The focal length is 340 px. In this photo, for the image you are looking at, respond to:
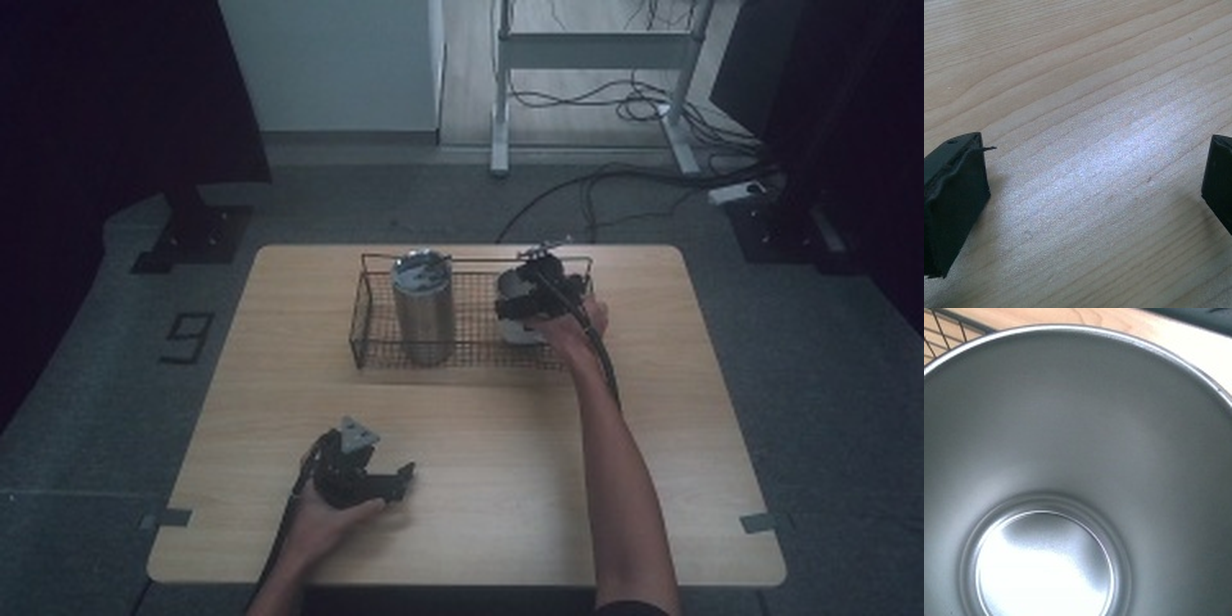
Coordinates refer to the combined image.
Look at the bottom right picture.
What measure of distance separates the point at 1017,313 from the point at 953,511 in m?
0.200

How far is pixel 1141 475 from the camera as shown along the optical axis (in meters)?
0.100

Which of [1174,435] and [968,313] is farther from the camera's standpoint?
[968,313]

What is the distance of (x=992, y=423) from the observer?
9.2 centimetres

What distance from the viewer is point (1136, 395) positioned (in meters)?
0.092

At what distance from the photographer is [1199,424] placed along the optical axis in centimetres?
8.7

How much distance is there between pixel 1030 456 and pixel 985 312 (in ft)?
0.612

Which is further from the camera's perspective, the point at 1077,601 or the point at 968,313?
the point at 968,313

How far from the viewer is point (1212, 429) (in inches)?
3.36

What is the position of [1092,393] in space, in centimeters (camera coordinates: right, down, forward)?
(0.4, -1.8, 9.4)

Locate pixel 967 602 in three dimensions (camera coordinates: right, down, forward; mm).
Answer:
(-32, 41, 95)

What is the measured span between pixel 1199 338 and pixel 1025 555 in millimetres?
216

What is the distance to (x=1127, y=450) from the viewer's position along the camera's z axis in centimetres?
10.0

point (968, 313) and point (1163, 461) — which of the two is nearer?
point (1163, 461)

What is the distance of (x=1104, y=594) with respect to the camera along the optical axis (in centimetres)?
10.8

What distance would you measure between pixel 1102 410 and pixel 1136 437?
1.2 centimetres

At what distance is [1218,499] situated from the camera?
8.5 centimetres
